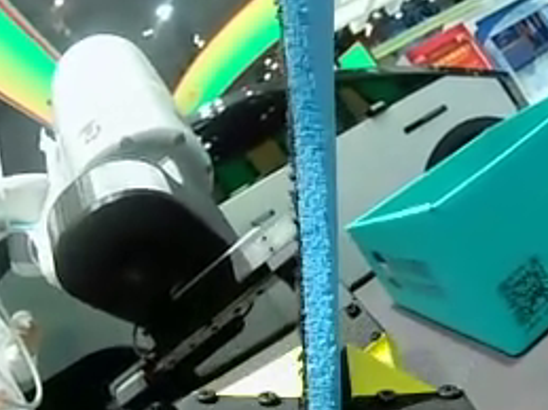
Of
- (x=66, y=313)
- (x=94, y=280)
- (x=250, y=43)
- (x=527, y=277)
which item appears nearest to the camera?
(x=94, y=280)

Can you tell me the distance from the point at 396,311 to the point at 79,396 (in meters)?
2.412

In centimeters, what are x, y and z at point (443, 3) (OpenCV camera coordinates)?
(287.1, -352.0, 683.2)

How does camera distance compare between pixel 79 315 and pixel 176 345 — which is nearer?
pixel 176 345

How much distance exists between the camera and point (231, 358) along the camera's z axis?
194mm

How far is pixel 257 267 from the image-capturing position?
202 mm

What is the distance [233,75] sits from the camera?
658.8 centimetres

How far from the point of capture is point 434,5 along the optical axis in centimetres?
684.7

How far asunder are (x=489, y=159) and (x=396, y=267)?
1.026ft

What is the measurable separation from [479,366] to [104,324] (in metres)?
2.549

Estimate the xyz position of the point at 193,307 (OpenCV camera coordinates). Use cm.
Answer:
(-4.0, 5.0, 21.4)

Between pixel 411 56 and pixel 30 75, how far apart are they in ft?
19.178

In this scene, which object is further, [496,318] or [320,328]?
[496,318]

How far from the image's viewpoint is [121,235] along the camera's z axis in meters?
0.183

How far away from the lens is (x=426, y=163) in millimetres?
2650

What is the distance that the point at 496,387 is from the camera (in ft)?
0.912

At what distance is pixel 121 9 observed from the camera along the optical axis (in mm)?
6193

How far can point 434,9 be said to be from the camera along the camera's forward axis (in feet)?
22.502

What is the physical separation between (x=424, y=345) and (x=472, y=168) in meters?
0.353

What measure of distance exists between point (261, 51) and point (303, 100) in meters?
6.893

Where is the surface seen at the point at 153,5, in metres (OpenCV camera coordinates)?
(-1.965, -3.094, 6.397)

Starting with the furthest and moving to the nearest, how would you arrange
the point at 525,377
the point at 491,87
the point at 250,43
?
the point at 250,43
the point at 491,87
the point at 525,377

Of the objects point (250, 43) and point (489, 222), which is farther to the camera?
point (250, 43)
